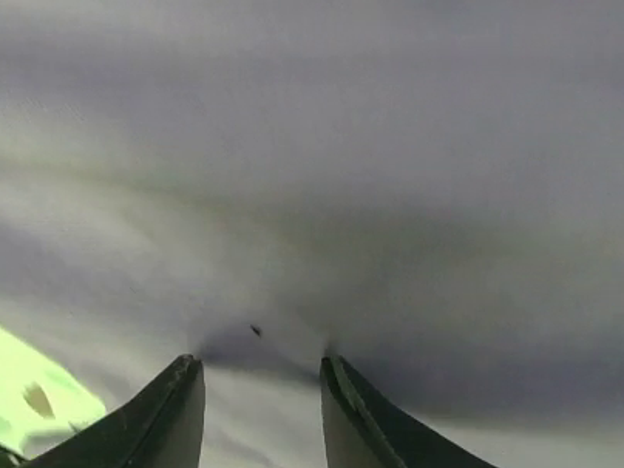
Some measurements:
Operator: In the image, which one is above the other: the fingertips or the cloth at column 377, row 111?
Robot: the cloth at column 377, row 111
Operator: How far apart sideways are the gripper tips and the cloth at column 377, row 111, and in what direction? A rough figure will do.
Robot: right 21 millimetres
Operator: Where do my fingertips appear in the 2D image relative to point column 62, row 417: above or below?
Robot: above
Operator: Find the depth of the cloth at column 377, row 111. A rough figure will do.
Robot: 104 millimetres
